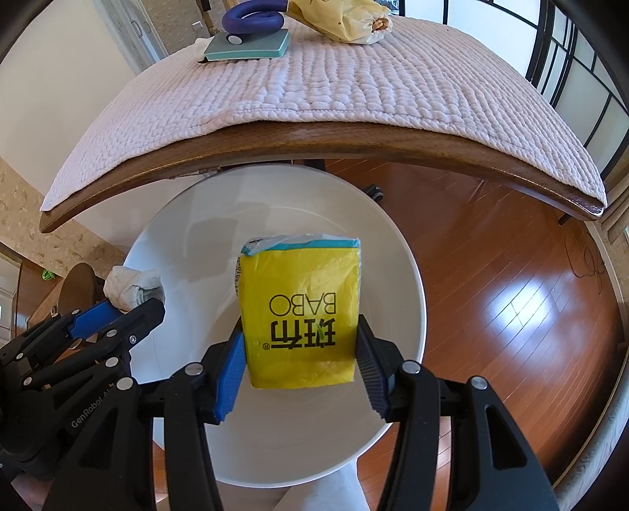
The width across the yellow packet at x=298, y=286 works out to 5 centimetres.
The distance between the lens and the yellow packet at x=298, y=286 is 10 centimetres.
